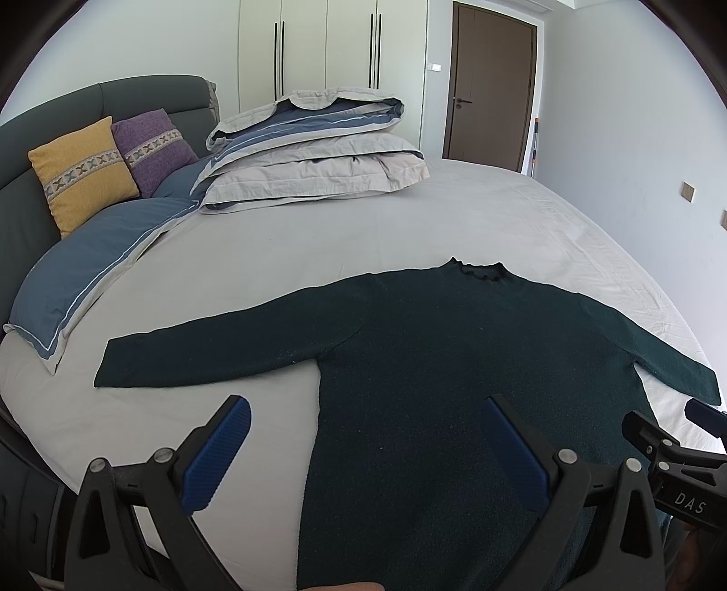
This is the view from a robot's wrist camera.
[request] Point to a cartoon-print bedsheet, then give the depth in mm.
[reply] not in view
[request] Where along the depth axis is the bed sheet at (363,237), counting from the camera, in mm? Number only.
[reply] 550
[request] Quick check: how far is pixel (453,207) from the dark green long-sleeved sweater at (436,363), in mm? Number only.
[reply] 556
